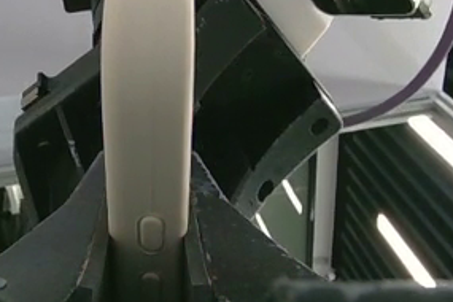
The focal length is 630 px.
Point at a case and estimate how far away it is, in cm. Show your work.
Location: (156, 94)
Edge pixels: (105, 169), (189, 169)
Apparent size = 189 - 105 = 84 px
Real size ≈ 1.3 cm
Distance from the camera = focal length · real size / apparent size = 630 · 1.3 / 84 = 9.8 cm
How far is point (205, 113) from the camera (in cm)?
23.4
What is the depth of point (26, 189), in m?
0.226
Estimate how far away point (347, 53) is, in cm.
96.4
